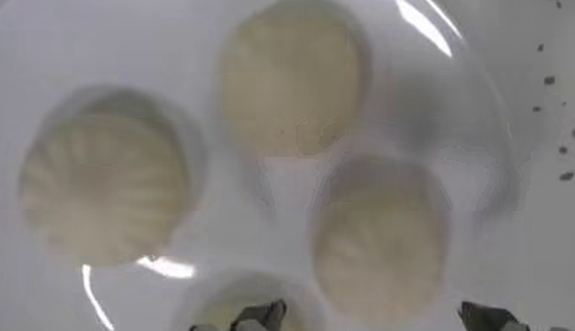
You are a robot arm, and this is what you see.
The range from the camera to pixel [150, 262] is 277 millimeters.
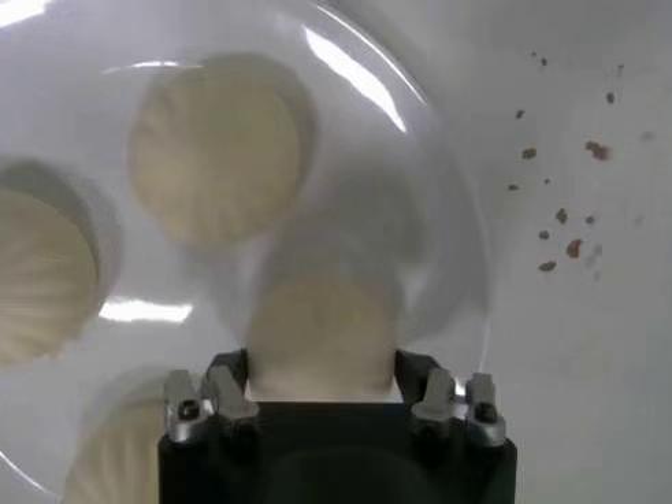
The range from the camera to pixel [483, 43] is 242 millimeters.
